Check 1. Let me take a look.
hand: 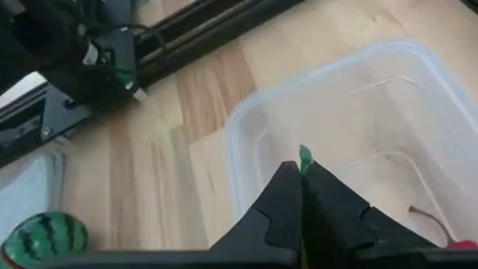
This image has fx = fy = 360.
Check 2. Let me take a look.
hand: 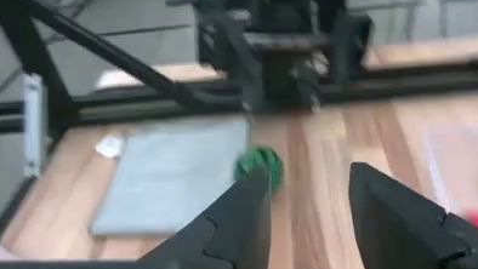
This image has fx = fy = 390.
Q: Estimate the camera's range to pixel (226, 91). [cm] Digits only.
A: 65.0
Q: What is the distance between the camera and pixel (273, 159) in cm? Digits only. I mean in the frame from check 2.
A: 47.4
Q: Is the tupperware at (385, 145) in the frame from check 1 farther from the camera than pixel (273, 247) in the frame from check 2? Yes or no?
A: No.
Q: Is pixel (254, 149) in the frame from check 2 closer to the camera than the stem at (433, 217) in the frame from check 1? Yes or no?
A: No.
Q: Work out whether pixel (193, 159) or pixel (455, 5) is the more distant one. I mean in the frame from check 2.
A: pixel (455, 5)
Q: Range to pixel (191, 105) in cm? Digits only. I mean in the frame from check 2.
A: 62.8
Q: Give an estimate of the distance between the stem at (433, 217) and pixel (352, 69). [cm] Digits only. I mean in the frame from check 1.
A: 10.3
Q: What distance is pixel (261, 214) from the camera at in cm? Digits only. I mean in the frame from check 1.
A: 7.1
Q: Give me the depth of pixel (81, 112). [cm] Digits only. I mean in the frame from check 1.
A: 39.2
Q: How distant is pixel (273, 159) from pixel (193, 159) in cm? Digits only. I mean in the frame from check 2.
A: 13.1
